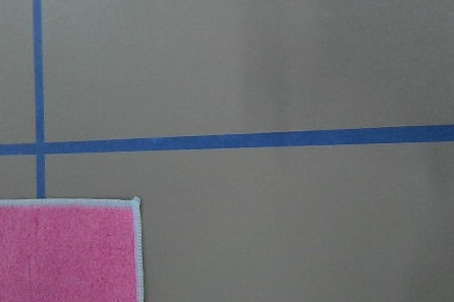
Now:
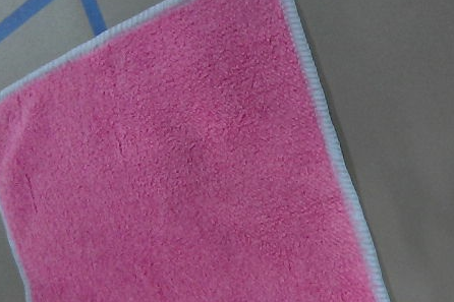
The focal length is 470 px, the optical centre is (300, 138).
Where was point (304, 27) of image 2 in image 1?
[142, 251]
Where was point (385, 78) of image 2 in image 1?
[173, 296]
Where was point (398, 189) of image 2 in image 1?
out of view
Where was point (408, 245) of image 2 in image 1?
out of view
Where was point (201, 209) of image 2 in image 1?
out of view
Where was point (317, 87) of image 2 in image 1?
[140, 286]
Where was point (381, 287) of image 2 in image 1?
out of view
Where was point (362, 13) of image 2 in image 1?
[170, 257]
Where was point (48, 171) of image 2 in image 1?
out of view
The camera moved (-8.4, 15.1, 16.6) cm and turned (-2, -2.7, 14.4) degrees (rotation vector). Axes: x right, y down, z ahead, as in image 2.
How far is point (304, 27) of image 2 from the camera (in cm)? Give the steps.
Match in image 1: (142, 251)
Lens distortion: small
With the camera's turn undone = (142, 251) rotated by (2, 2.7, -14.4) degrees = (197, 265)
Shift in y = 265 − 27 = 238 px
Pixels from centre = 265 − 138 = 127 px
Depth = (focal length × move down − pixels from centre × move ahead) ÷ shift = (470 × 15.1 − 127 × 16.6) ÷ 238 = (7097 − 2108.2) ÷ 238 = 4988.8 ÷ 238 = 21.0 cm
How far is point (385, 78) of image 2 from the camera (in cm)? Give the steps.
Match in image 1: (173, 296)
Lens distortion: small
With the camera's turn undone = (173, 296) rotated by (2, 2.7, -14.4) degrees = (238, 300)
Shift in y = 300 − 78 = 222 px
Pixels from centre = 300 − 138 = 162 px
Depth = (focal length × move down − pixels from centre × move ahead) ÷ shift = (470 × 15.1 − 162 × 16.6) ÷ 222 = (7097 − 2689.2) ÷ 222 = 4407.8 ÷ 222 = 19.9 cm
